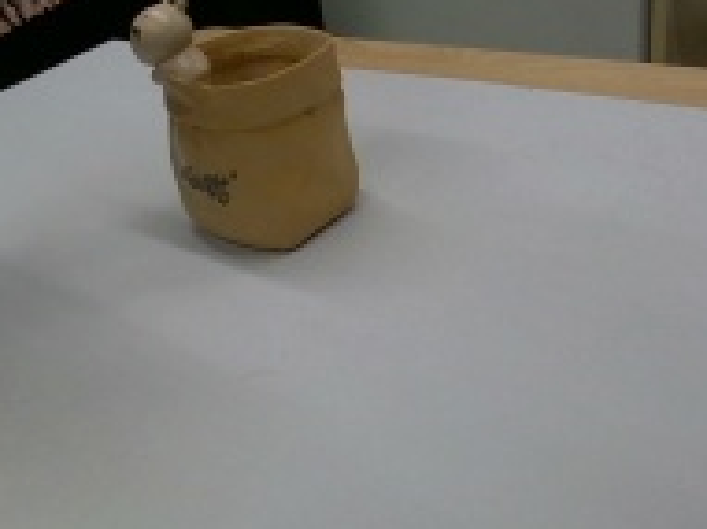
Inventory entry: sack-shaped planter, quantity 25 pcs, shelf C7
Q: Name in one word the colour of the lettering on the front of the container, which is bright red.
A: Black
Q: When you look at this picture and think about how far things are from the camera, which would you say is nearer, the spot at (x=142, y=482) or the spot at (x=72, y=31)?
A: Checking the spot at (x=142, y=482) against the spot at (x=72, y=31), the one with less depth is the spot at (x=142, y=482).
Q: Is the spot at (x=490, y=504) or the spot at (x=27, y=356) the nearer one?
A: Between the spot at (x=490, y=504) and the spot at (x=27, y=356), the one that comes first in depth is the spot at (x=490, y=504).
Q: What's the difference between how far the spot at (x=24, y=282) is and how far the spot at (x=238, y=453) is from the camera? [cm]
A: Relative to the camera, the spot at (x=24, y=282) is deeper than the spot at (x=238, y=453) by 11.0 centimeters.
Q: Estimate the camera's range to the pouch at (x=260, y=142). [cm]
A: Seen from the camera, the pouch at (x=260, y=142) lies at a depth of 31.6 centimeters.
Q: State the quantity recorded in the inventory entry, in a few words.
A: 25 pcs
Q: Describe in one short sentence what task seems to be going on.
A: No action is clearly under way; a sack-shaped container is just standing on the table, perhaps ready to be picked up.
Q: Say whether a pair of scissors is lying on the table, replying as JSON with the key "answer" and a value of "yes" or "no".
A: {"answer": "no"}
